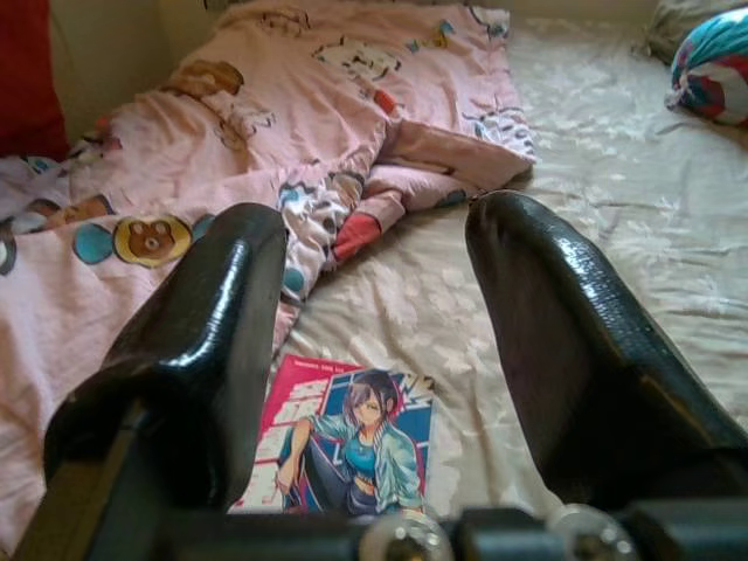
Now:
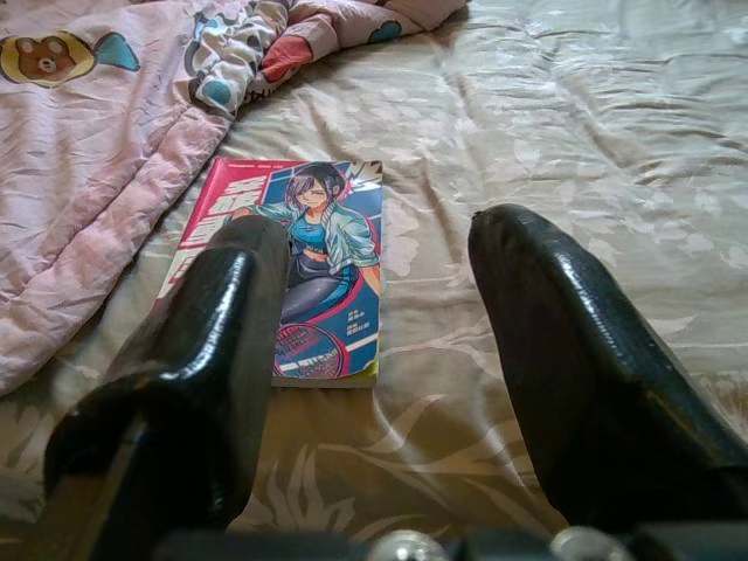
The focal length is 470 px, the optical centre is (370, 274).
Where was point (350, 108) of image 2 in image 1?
[409, 290]
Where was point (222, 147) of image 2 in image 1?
[291, 334]
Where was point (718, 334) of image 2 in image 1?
out of view
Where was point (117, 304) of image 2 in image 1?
hidden
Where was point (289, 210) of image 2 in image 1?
[345, 426]
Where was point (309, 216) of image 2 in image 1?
[362, 436]
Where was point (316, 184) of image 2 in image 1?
[371, 395]
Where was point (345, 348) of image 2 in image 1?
out of view
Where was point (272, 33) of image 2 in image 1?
[346, 211]
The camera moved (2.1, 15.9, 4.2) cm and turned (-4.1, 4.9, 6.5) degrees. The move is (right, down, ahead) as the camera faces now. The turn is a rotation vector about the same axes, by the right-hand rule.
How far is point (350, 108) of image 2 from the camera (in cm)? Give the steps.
In image 1: (409, 290)
Lens distortion: small
Corrected for the turn = (409, 290) rotated by (4.1, -4.9, -6.5) degrees = (368, 254)
Parallax in y = 254 − 108 = 146 px
Pixels from centre = 254 − 274 = -20 px
Depth = (focal length × move down − pixels from centre × move ahead) ÷ parallax = (470 × 15.9 − (-20) × 4.2) ÷ 146 = (7473 − (-84)) ÷ 146 = 7557 ÷ 146 = 51.8 cm
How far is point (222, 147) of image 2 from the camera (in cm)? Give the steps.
In image 1: (291, 334)
Lens distortion: small
Corrected for the turn = (291, 334) rotated by (4.1, -4.9, -6.5) degrees = (255, 312)
Parallax in y = 312 − 147 = 165 px
Pixels from centre = 312 − 274 = 38 px
Depth = (focal length × move down − pixels from centre × move ahead) ÷ parallax = (470 × 15.9 − 38 × 4.2) ÷ 165 = (7473 − 159.6) ÷ 165 = 7313.4 ÷ 165 = 44.3 cm
